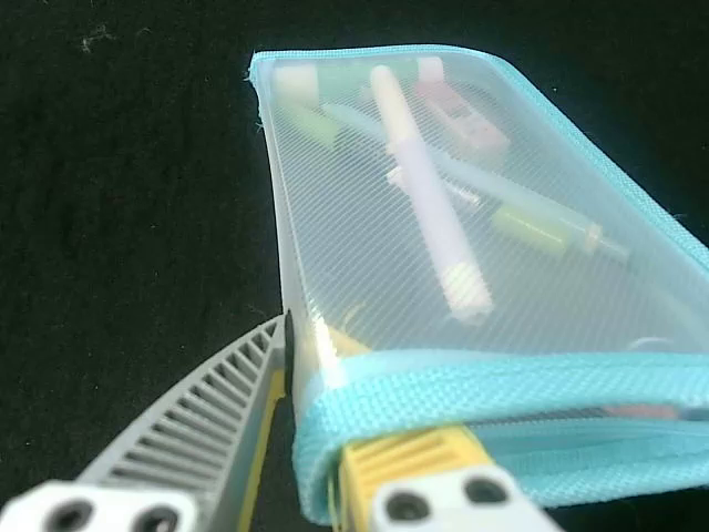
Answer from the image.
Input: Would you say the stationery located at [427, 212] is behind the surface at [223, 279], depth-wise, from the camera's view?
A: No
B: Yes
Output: A
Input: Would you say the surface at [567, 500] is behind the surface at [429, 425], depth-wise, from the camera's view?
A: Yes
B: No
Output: A
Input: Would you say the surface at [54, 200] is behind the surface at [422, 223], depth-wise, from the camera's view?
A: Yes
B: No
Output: A
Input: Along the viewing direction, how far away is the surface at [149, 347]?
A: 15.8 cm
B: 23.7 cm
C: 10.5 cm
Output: B
